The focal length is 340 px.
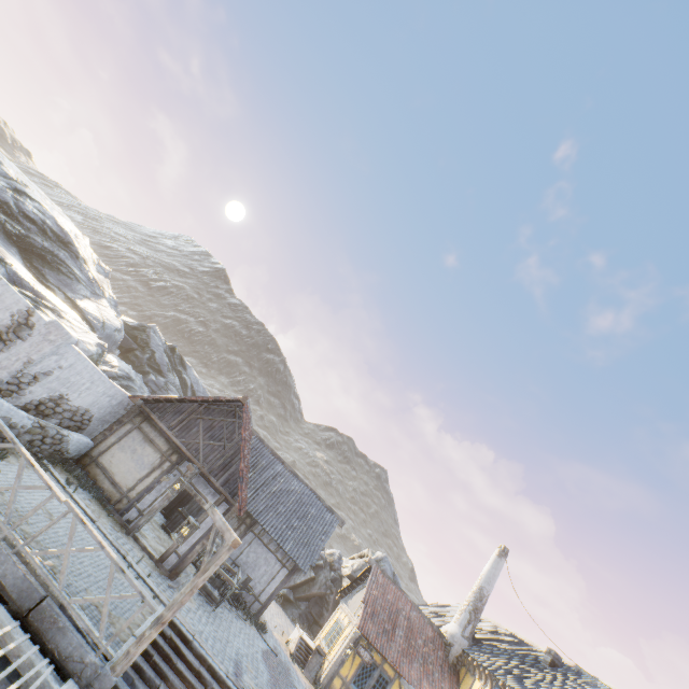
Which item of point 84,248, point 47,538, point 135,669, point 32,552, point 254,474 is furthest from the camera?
point 84,248

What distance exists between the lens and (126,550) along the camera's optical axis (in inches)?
434

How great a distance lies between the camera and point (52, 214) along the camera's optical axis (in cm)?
2211

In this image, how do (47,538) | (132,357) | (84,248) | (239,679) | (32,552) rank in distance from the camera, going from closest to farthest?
1. (32,552)
2. (47,538)
3. (239,679)
4. (84,248)
5. (132,357)

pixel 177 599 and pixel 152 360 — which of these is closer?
pixel 177 599

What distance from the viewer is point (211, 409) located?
46.4 ft

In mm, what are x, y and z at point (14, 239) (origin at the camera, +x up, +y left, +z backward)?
(5732, 18019, -18812)

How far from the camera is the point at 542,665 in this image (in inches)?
684

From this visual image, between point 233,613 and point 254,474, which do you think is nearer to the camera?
point 233,613

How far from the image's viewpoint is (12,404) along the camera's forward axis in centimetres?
986

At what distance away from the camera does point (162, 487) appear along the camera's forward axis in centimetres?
1296

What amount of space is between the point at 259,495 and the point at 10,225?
64.4 ft

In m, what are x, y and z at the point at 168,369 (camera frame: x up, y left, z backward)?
(-2.27, 15.82, -30.95)

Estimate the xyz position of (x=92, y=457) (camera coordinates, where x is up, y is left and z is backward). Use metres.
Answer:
(-4.18, 9.39, -12.81)

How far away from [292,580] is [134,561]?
58.1ft

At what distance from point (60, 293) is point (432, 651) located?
29.0 m

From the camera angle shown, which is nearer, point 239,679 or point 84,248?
point 239,679

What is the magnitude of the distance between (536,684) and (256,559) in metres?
14.0

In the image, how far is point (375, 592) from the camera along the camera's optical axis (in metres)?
19.0

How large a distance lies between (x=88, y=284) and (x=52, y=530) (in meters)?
20.2

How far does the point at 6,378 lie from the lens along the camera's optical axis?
30.2ft

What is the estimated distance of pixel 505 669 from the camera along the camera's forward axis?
55.6 feet

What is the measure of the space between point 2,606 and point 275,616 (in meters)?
18.1
